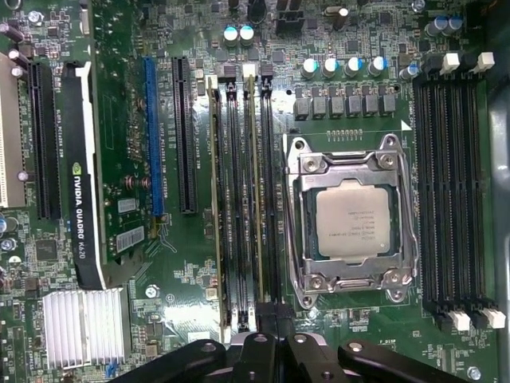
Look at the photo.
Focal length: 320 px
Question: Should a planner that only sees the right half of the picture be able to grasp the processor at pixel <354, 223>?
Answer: yes

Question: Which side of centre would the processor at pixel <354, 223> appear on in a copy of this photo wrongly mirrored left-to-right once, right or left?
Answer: left

